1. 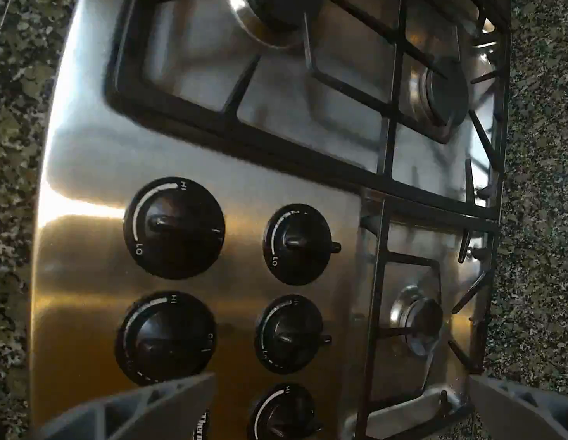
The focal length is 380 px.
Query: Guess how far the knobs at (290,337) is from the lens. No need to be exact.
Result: About 30 cm
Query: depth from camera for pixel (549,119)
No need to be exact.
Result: About 50 cm
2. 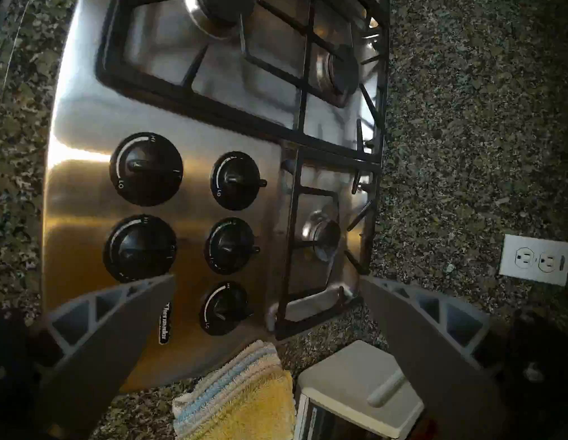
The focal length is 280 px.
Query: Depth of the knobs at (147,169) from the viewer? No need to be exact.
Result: About 23 cm
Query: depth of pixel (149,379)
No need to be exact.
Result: About 27 cm
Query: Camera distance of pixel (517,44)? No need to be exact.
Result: About 39 cm
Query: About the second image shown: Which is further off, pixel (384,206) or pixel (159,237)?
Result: Pixel (384,206)
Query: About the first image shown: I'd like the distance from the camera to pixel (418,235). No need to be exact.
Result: About 40 cm
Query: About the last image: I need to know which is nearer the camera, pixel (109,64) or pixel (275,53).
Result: Pixel (109,64)
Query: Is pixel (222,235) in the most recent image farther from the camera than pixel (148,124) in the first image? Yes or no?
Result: Yes
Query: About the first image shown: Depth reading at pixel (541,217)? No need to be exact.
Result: About 49 cm
